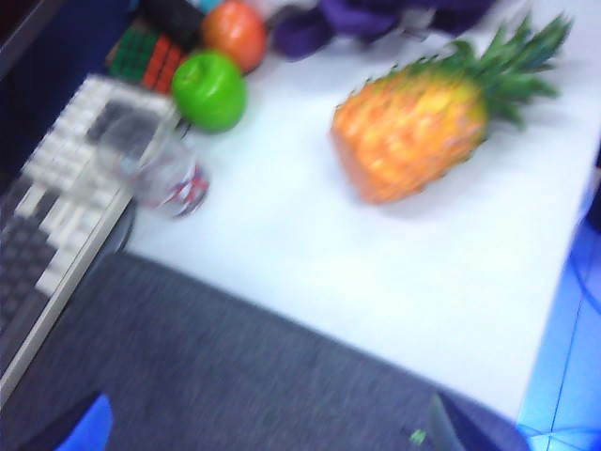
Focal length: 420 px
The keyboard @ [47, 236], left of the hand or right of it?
Left

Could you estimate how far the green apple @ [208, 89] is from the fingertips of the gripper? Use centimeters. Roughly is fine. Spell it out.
Forty-one centimetres

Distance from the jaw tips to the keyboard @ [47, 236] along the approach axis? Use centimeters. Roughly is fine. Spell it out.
Thirty-two centimetres

